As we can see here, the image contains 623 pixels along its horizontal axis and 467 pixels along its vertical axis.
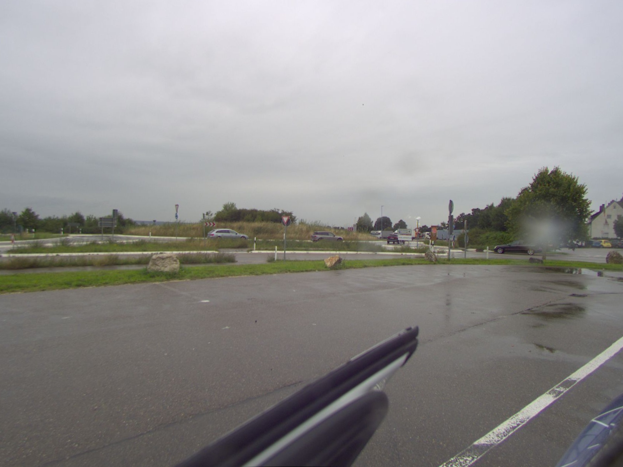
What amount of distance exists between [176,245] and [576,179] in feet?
94.1

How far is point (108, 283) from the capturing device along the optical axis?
889 cm

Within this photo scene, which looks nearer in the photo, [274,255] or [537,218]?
[537,218]

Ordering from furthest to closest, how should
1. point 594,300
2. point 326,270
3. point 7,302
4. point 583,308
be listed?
1. point 326,270
2. point 594,300
3. point 583,308
4. point 7,302

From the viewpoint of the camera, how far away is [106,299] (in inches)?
277

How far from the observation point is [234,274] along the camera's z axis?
11.0 meters

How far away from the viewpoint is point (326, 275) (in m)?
11.6

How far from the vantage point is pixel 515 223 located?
2537 cm

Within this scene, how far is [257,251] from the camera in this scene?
33.3m

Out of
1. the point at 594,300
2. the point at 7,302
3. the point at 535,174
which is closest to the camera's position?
the point at 7,302

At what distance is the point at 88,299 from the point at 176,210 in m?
31.3

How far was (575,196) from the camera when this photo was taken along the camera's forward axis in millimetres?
22479

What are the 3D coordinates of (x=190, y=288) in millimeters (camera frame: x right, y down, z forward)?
(-2751, 1194, 8625)

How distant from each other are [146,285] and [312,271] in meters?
5.34

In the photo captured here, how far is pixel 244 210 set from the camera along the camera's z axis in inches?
2639

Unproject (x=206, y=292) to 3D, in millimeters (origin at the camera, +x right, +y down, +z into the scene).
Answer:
(-2237, 1200, 8063)

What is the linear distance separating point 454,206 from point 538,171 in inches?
377

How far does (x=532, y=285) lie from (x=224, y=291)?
8340 millimetres

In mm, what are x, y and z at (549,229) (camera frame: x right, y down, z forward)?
(14068, -232, 23579)

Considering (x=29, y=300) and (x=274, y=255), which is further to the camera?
(x=274, y=255)

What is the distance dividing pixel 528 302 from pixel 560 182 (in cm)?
1846

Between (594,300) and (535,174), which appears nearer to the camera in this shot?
(594,300)

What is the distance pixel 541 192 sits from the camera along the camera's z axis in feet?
76.9
